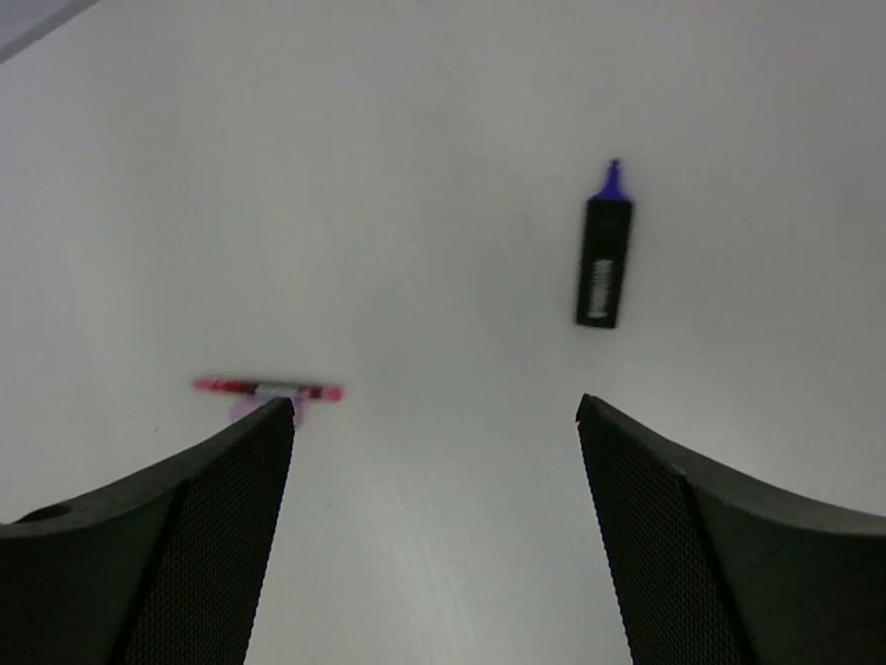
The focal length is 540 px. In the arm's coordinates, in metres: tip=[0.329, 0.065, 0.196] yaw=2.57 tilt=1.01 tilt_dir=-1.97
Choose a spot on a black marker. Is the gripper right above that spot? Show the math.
Black marker: at (611, 208)
Going straight down, the gripper lands at: (519, 403)
Offset right in the picture: about 0.058 m
Offset up in the picture: about 0.110 m
Picture right, in the arm's axes = (cos(yaw), sin(yaw)) = (cos(2.57), sin(2.57)) = (-0.841, 0.541)
Picture up, in the arm's axes = (-sin(yaw), cos(yaw)) = (-0.541, -0.841)
Move = offset right * picture right + offset up * picture up = 0.058 * (-0.841, 0.541) + 0.110 * (-0.541, -0.841) = (-0.108, -0.061) m
Target = tip + move = (0.329, 0.065) + (-0.108, -0.061) = (0.221, 0.004) m
Distance to move = sqrt((-0.108)^2 + (-0.061)^2) = 0.124 m
Lined up (within 0.02 m)? 0.124 >= 0.02, so no
